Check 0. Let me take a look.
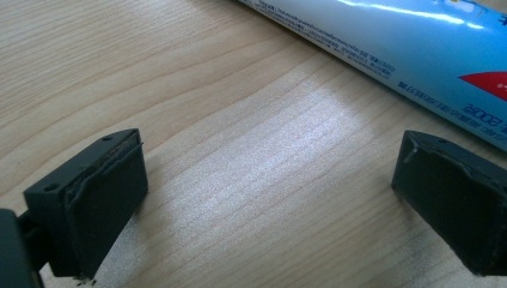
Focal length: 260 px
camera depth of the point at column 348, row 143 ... 107 mm
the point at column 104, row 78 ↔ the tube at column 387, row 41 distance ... 119 mm
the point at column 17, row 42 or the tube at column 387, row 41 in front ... the tube at column 387, row 41
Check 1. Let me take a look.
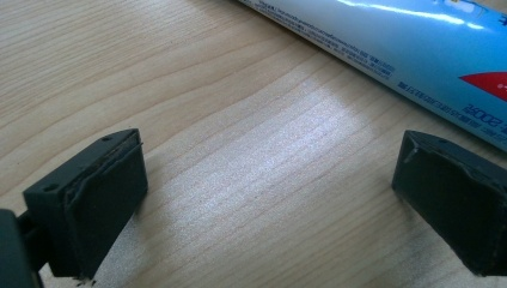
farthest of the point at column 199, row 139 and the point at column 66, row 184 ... the point at column 199, row 139
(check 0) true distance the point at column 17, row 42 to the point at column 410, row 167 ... 175 mm
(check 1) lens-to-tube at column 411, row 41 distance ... 92 mm
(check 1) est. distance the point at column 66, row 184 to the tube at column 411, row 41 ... 113 mm
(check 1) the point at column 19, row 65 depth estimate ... 118 mm
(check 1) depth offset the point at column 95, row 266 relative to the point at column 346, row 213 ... -34 mm
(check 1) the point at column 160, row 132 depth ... 106 mm
